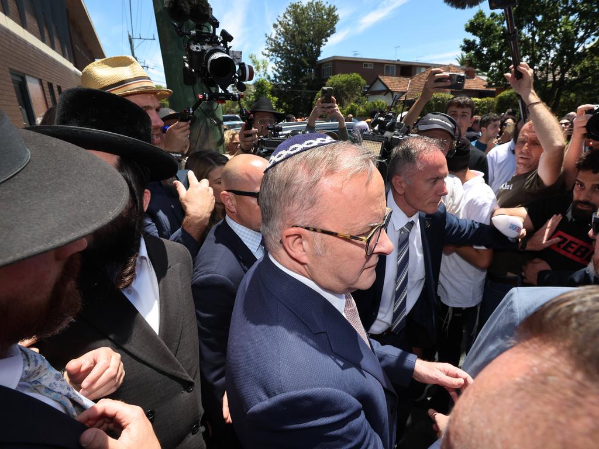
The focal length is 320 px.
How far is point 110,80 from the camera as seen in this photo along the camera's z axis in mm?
2443

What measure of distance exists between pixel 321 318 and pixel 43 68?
15.1 m

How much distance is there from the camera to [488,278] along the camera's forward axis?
9.02 feet

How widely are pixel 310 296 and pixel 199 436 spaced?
1.00m

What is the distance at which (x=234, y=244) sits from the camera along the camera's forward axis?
77.0 inches

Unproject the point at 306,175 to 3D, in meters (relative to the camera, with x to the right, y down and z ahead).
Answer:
(0.03, -0.20, 1.29)

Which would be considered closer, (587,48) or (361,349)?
(361,349)

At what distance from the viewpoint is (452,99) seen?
5.11 m

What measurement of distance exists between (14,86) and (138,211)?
423 inches

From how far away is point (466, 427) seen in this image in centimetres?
54

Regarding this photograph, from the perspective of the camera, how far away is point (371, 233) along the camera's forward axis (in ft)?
4.31

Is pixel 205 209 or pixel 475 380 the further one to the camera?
pixel 205 209

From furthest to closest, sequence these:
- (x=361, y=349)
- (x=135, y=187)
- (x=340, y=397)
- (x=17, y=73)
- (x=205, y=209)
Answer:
(x=17, y=73)
(x=205, y=209)
(x=135, y=187)
(x=361, y=349)
(x=340, y=397)

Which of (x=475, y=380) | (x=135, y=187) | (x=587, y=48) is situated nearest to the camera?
(x=475, y=380)

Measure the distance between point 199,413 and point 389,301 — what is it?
4.50ft

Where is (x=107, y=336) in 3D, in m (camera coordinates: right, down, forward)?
(-0.78, 0.46, 1.29)

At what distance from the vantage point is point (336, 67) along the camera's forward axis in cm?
4400

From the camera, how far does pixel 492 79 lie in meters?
20.2

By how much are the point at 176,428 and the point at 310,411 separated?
0.83m

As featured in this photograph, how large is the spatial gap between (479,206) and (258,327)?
235 cm

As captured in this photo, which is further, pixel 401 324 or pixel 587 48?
pixel 587 48

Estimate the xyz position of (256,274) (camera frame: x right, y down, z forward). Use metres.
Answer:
(-0.19, 0.22, 1.41)

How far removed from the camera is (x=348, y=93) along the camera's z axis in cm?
3162
